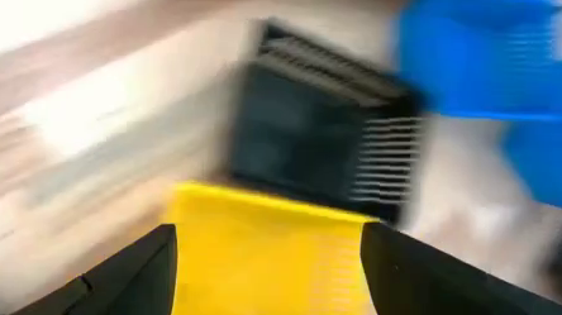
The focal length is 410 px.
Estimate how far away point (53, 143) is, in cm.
27.0
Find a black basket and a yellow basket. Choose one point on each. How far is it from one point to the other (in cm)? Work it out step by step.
Black basket: at (327, 133), depth ~ 35.1 cm
Yellow basket: at (271, 292), depth ~ 31.8 cm
Offset in the image plane ~ 13.7 cm
Depth offset = 35.1 - 31.8 = 3.3 cm
Straight-line distance = sqrt(offset in the image plane**2 + depth offset**2) = sqrt(13.7**2 + 3.3**2) = 14.1 cm
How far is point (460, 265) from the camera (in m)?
0.078
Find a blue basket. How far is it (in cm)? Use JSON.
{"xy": [476, 47], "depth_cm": 42.1}
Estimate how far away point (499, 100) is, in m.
0.411
